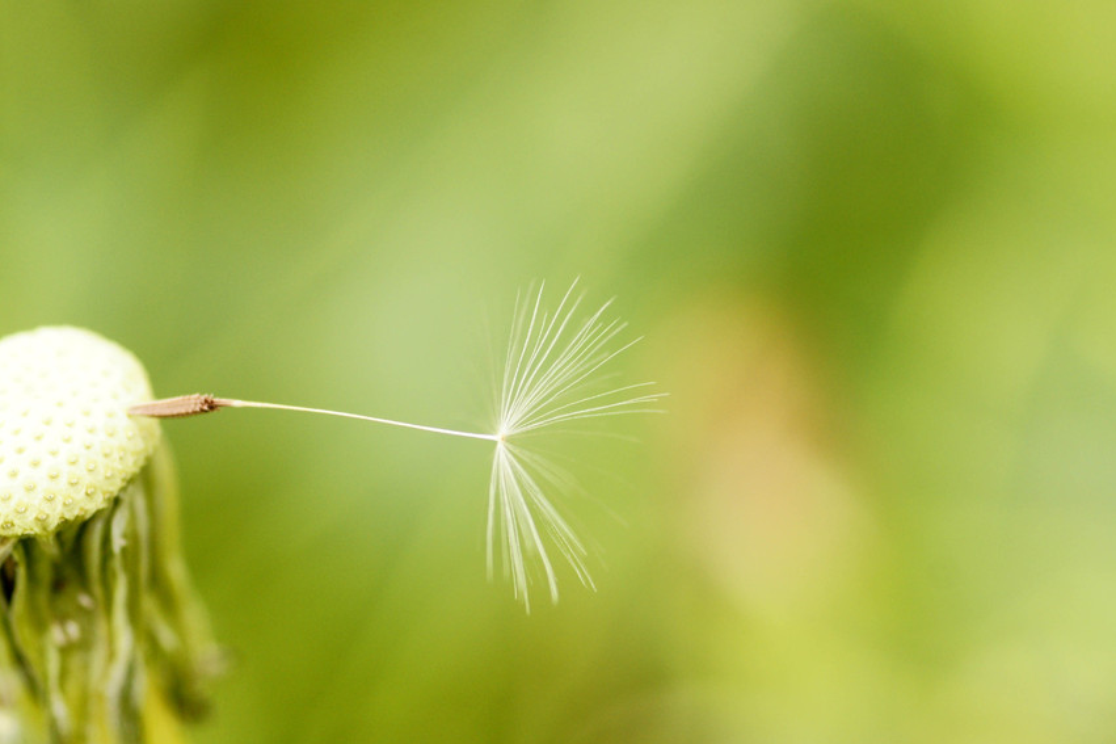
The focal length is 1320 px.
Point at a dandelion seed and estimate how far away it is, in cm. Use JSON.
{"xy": [523, 407], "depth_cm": 4.6}
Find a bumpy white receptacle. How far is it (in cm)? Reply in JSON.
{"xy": [26, 434], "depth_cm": 3.7}
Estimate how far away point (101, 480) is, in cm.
3.7
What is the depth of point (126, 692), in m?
0.042
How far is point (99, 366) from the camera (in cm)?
3.9
